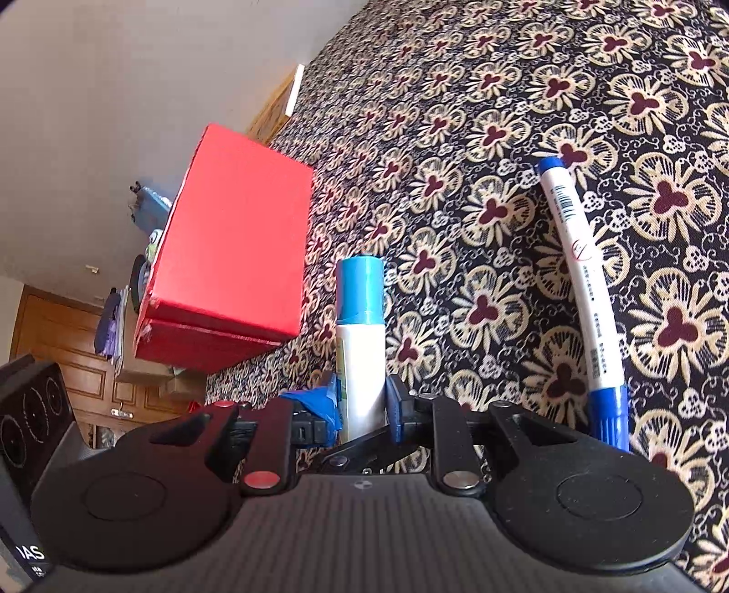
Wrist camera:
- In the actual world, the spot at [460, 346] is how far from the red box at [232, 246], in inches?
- 8.0 inches
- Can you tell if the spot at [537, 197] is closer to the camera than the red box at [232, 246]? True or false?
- True
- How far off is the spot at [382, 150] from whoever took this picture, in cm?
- 28.0 centimeters
